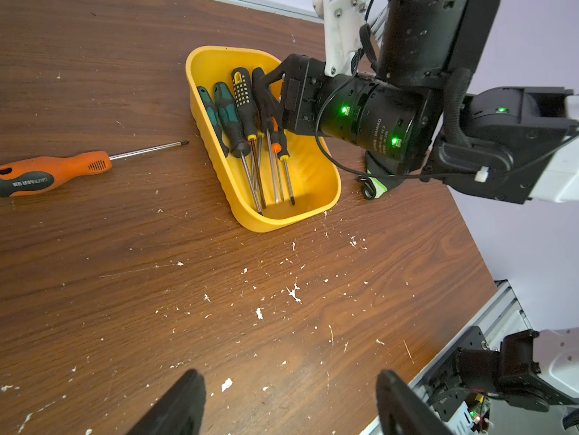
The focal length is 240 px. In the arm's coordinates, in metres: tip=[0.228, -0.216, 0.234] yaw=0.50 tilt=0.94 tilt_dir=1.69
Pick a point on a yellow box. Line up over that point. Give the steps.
Yellow box: at (211, 62)
Going straight down, the gripper lands at: (200, 352)
Offset right in the picture: about -0.039 m (measured in the arm's xy plane; from this camera angle, the point appears right of the landing spot)
Offset up in the picture: about 0.339 m
Picture right, in the arm's axes = (cos(yaw), sin(yaw)) = (cos(0.50), sin(0.50)) = (0.878, 0.479)
Picture up, in the arm's axes = (-sin(yaw), cos(yaw)) = (-0.479, 0.878)
Move = offset right * picture right + offset up * picture up = -0.039 * (0.878, 0.479) + 0.339 * (-0.479, 0.878) = (-0.197, 0.279) m
New position = tip + move = (0.228, -0.216) + (-0.197, 0.279) = (0.031, 0.063) m
Distance to move = sqrt((-0.197)^2 + 0.279^2) = 0.342 m
Lined up before the move (within 0.02 m)? 0.342 >= 0.02, so no
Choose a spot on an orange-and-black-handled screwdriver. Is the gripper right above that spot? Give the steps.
Orange-and-black-handled screwdriver: at (34, 175)
Going straight down, the gripper lands at: (200, 352)
Offset right in the picture: about -0.176 m
Offset up in the picture: about 0.150 m
Picture right, in the arm's axes = (cos(yaw), sin(yaw)) = (cos(0.50), sin(0.50)) = (0.878, 0.479)
Picture up, in the arm's axes = (-sin(yaw), cos(yaw)) = (-0.479, 0.878)
Move = offset right * picture right + offset up * picture up = -0.176 * (0.878, 0.479) + 0.150 * (-0.479, 0.878) = (-0.226, 0.047) m
New position = tip + move = (0.228, -0.216) + (-0.226, 0.047) = (0.002, -0.169) m
Distance to move = sqrt((-0.226)^2 + 0.047^2) = 0.231 m
Lined up (within 0.02 m)? 0.231 >= 0.02, so no
